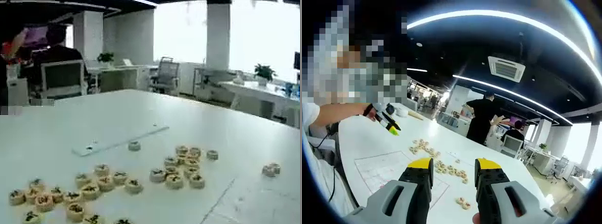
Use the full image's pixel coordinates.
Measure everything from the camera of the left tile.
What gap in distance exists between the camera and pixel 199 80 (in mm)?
5062

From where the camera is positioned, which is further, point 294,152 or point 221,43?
point 221,43

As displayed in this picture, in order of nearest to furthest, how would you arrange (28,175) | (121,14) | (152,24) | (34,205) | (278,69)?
(34,205) < (28,175) < (278,69) < (152,24) < (121,14)

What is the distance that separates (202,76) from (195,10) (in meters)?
1.752

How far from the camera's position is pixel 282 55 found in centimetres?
389.0

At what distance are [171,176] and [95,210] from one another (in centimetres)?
13.7

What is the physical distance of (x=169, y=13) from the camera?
17.987ft

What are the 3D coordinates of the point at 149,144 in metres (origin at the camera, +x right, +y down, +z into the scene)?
(-0.001, 0.075, 0.504)

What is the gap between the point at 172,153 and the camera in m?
0.462

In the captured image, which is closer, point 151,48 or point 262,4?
point 262,4

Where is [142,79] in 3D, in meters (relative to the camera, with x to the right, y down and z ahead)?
(-0.152, -0.687, 4.585)

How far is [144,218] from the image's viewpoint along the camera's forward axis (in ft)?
0.837

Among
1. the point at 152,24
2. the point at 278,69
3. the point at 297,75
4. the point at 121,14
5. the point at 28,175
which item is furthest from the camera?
the point at 121,14

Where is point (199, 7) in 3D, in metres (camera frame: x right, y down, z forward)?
(1.310, -2.669, 4.934)

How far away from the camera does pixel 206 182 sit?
1.150ft

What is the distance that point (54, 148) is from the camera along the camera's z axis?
1.468 ft

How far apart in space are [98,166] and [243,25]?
5.026m

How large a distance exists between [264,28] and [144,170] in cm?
489.2

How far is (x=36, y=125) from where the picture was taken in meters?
0.598

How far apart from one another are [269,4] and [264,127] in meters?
4.602

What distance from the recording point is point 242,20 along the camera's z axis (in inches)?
170.03

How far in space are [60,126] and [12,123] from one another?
0.198 m

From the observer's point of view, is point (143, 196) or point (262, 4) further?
point (262, 4)
